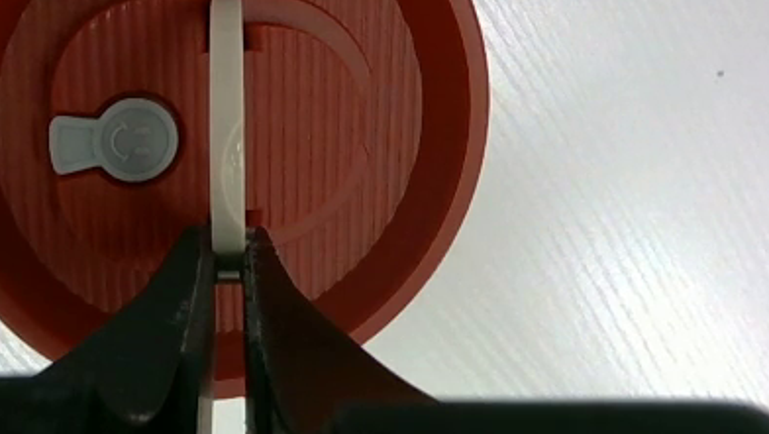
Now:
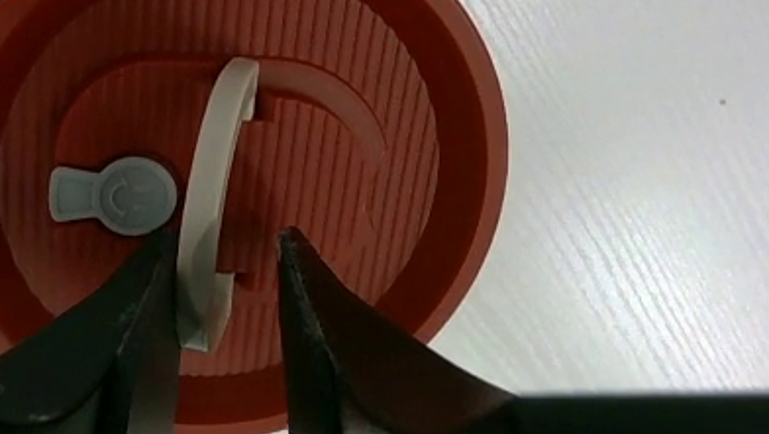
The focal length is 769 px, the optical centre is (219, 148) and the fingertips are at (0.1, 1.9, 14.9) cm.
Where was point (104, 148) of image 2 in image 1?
[101, 92]
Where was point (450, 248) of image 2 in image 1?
[441, 183]
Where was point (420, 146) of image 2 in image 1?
[403, 71]
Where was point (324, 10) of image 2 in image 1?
out of view
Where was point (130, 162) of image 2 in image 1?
[127, 104]
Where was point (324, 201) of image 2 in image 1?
[320, 127]
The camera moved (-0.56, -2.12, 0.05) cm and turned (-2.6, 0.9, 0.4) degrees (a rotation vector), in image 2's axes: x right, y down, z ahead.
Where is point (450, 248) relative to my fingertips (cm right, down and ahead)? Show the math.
In image 1: (441, 183)
Lens distortion: small
Without the rotation = (441, 183) rotated by (2.6, -0.9, -0.4) degrees = (428, 147)
Parallax in y = 147 − 248 = -101 px
Pixels from centre = 147 − 148 = -1 px
Depth = (focal length × move down − pixels from centre × move ahead) / parallax = (769 × (-2.12) − (-1) × 0.05) / (-101) = (-1630.28 − (-0.05)) / (-101) = -1630.23 / (-101) = 16.1 cm
Right of the camera = (x − centre x) × depth / focal length = (450 − 219) × 16.1 / 769 = 4.8 cm
Down from the camera = (y − centre y) × depth / focal length = (248 − 148) × 16.1 / 769 = 2.1 cm
Offset = (right, down, depth) − fingertips = (4.8, 2.1, 16.1) − (0.1, 1.9, 14.9) = (4.7, 0.2, 1.2) cm
Would closing now pinch that exact spot? maybe
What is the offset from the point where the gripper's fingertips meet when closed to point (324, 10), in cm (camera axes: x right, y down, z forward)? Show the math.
In image 1: out of view, so can't triangulate
Depth ≈ 15.1 cm
Right of the camera = (x − centre x) × depth / focal length = (324 − 219) × 15.1 / 769 = 2.1 cm
Down from the camera = (y − centre y) × depth / focal length = (10 − 148) × 15.1 / 769 = -2.7 cm
Offset = (right, down, depth) − fingertips = (2.1, -2.7, 15.1) − (0.1, 1.9, 14.9) = (2.0, -4.6, 0.2) cm
Would closing now pinch that exact spot? no
